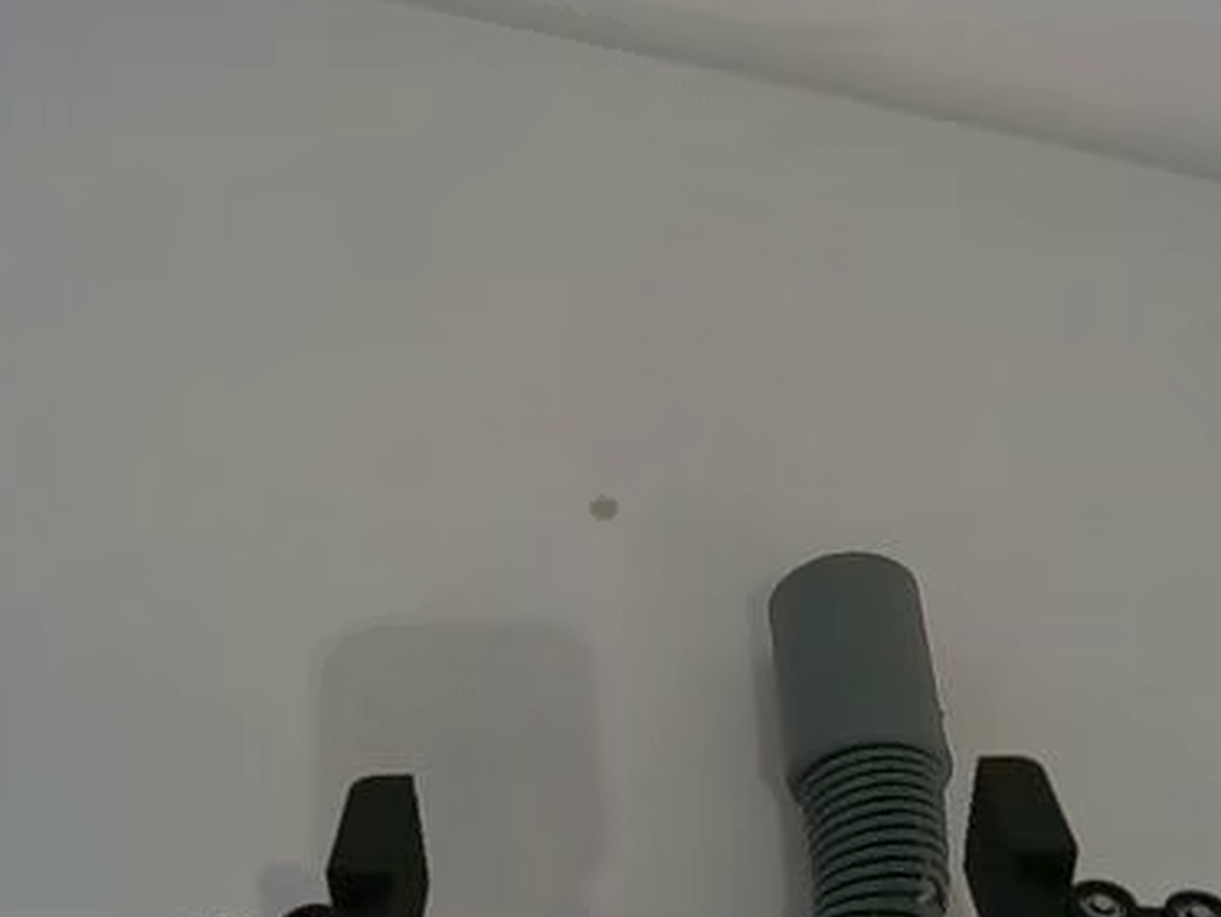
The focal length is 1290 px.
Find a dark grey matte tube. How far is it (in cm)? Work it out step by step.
Location: (849, 620)
Edges: (778, 677), (931, 659)
Apparent size = sqrt((931 - 778)**2 + (677 - 659)**2) = 154 px
Real size ~ 2.4 cm
Distance = focal length * real size / apparent size = 1290 * 2.4 / 154 = 20.1 cm
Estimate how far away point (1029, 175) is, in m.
0.30
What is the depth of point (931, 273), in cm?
28.5
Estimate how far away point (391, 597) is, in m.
0.24
